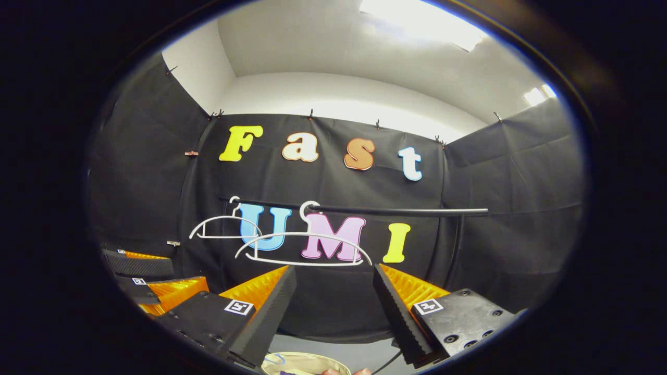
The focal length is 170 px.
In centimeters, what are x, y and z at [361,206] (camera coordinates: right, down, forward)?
(15.6, 9.9, 96.7)

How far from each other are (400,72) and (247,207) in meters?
2.272

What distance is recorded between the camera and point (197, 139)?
793 mm

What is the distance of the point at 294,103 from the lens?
4.413ft

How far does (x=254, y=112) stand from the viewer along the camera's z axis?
1138mm

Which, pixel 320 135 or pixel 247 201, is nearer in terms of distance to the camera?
pixel 247 201

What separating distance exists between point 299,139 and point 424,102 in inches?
70.84

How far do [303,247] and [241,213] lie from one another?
41.5 centimetres

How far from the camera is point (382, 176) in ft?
3.367

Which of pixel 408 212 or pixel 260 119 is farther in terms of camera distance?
pixel 260 119

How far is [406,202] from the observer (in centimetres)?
100.8

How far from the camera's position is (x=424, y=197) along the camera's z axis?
103.5 centimetres

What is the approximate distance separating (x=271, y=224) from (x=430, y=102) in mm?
2388

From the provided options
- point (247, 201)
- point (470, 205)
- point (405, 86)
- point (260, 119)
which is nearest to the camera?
point (247, 201)

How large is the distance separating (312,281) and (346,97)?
182.7 cm

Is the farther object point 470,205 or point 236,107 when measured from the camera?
point 236,107

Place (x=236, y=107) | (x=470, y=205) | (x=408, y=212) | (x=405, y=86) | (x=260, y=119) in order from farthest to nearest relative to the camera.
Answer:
(x=405, y=86)
(x=236, y=107)
(x=260, y=119)
(x=470, y=205)
(x=408, y=212)

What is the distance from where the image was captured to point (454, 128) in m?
1.615

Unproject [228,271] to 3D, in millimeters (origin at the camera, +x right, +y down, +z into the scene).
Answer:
(-658, 558, 765)

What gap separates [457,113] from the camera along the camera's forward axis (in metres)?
1.727

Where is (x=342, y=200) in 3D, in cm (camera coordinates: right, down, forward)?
(4.5, 5.6, 96.2)

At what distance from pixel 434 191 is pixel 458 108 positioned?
2.019m

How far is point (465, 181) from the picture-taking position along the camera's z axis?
0.898 meters
